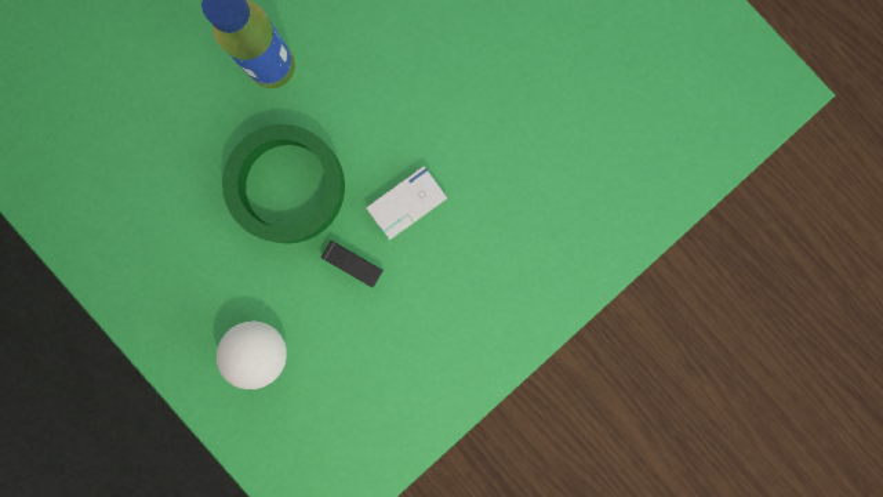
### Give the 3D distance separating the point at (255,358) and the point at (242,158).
roughly 6.8 inches

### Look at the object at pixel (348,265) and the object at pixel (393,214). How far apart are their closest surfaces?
roughly 1.0 inches

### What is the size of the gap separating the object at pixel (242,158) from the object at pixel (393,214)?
roughly 0.9 inches

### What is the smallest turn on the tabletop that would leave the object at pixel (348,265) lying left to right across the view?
roughly 30 deg

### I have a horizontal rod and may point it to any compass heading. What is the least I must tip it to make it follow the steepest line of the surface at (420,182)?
roughly 0 deg

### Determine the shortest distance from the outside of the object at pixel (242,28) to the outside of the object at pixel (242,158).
roughly 1.5 inches

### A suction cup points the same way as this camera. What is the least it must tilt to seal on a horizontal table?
roughly 2 deg

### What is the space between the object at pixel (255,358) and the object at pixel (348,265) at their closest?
roughly 2.8 inches

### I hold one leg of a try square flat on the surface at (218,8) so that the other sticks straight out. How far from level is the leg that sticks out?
roughly 90 deg

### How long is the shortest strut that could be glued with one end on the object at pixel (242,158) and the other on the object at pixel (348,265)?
roughly 0.5 inches

